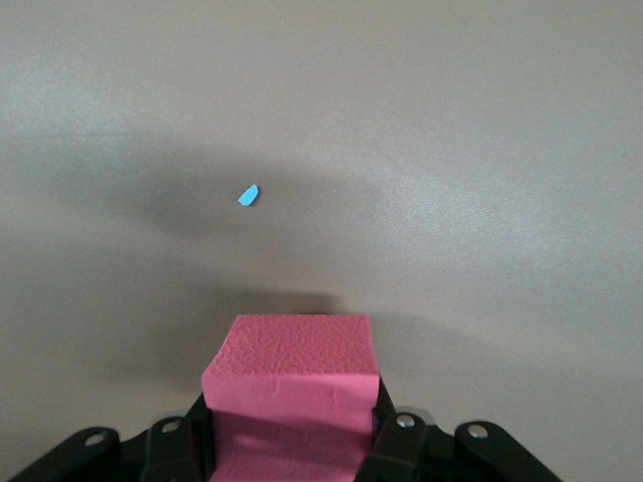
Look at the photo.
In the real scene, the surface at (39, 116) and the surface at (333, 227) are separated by 0.17 meters, point to point.
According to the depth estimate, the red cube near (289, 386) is 0.12 meters from the camera.
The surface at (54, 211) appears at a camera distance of 0.21 meters.
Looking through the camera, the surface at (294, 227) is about 0.21 meters away.
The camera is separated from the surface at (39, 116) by 0.21 meters.
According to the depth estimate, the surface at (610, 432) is 0.22 meters from the camera.
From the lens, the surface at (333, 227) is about 0.21 meters away.
